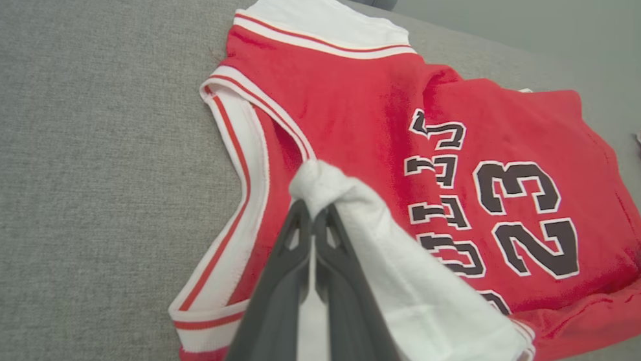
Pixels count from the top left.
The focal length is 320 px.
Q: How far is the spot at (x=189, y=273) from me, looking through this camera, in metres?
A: About 0.15 m.
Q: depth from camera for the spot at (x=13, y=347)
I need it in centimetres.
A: About 11 cm.
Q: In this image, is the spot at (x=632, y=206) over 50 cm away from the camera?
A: No.
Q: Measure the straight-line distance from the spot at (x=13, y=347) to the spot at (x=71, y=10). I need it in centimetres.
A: About 20 cm.
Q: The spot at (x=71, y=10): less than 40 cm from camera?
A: Yes.
